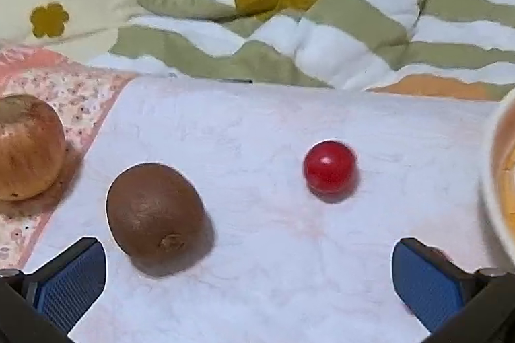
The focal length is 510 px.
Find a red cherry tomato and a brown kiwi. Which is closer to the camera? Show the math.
Red cherry tomato: pixel (330, 165), depth: about 28.4 cm
Brown kiwi: pixel (154, 208), depth: about 25.7 cm
Compare the depths: 25.7 < 28.4
Closer to the camera: brown kiwi
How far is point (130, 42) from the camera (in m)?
0.718
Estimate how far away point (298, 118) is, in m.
0.339
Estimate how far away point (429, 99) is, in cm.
35.3
